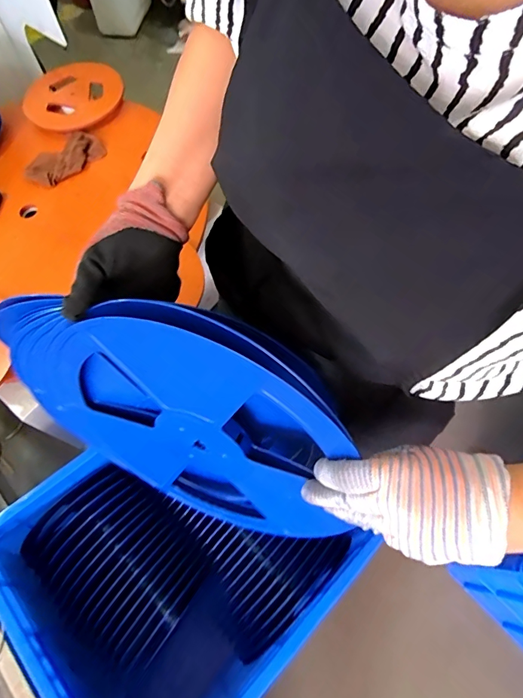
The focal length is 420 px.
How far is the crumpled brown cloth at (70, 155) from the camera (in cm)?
107.5
